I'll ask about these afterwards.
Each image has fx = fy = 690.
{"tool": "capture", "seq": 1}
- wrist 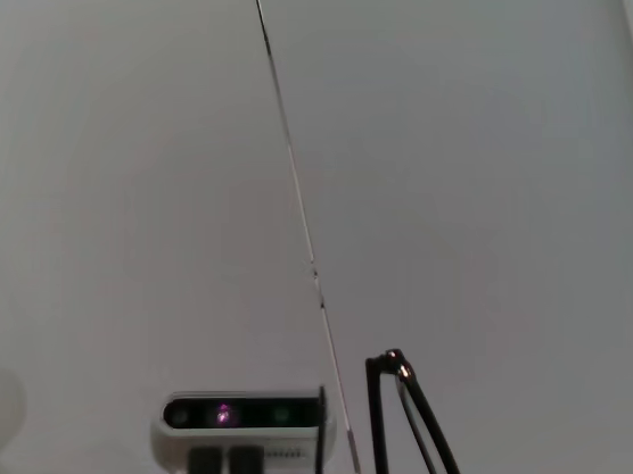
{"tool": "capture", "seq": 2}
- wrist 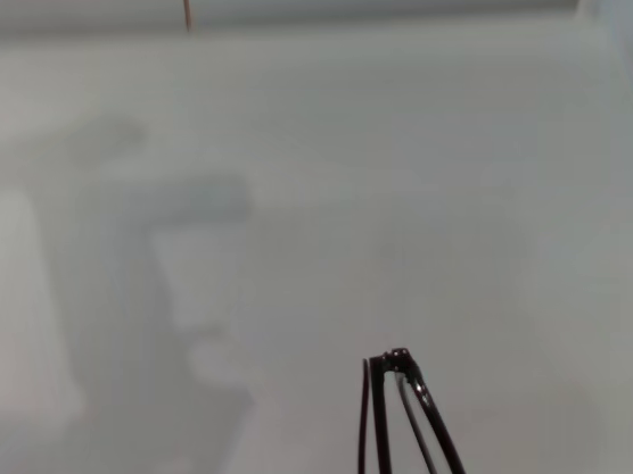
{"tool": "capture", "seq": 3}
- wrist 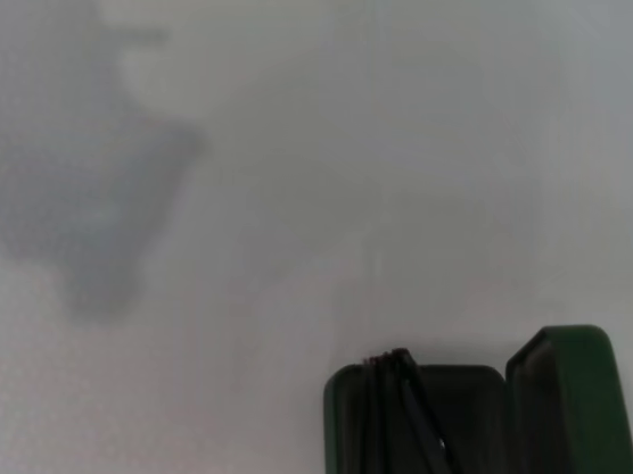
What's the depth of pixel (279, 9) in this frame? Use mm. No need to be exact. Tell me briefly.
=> Roughly 280 mm from the viewpoint.
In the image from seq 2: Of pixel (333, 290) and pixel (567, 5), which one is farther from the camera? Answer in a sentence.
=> Pixel (567, 5) is the farther one.
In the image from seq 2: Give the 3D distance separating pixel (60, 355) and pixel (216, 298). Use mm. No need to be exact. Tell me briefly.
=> Around 100 mm, point to point.
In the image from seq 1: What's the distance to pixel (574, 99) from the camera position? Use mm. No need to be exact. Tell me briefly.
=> 817 mm or so.
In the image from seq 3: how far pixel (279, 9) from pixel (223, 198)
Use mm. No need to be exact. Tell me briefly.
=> 86 mm
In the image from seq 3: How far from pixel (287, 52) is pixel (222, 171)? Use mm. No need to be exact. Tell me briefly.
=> Straight line: 59 mm.
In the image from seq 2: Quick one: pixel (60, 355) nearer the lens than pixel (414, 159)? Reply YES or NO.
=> YES.
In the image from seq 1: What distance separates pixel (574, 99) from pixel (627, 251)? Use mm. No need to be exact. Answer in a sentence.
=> That's roughly 189 mm.
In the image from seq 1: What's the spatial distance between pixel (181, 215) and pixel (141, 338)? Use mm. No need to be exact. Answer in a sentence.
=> The distance is about 142 mm.
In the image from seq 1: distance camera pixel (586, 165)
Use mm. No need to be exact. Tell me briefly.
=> Roughly 811 mm from the viewpoint.
